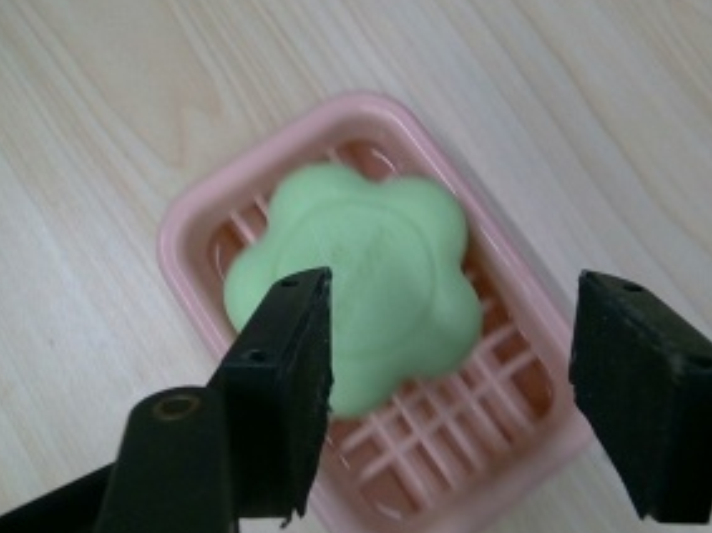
### How far does the green flower-shaped soap at pixel (358, 282) lie from the point of view of this shot? In m, please.
0.132m

### How far does the pink slatted dish at pixel (197, 237) lie from the point of view of this shot? In m, please.
0.158m

### How far does the spot at (23, 300) lie from the point of view of this shot? In m, please.
0.190m

### How far does the spot at (33, 265) lie from the point of view of this shot? In m, please.
0.192m

### How far does the spot at (652, 116) lie from the point of view of this shot? In m, please.
0.187m

### How far does the spot at (698, 61) lie from the point of view of this shot? In m, please.
0.190m

### Can you tell how far the spot at (456, 360) is from the camera? In m, please.
0.135m

### Which one's nearer, the spot at (504, 307) or the spot at (36, 189)?
the spot at (504, 307)

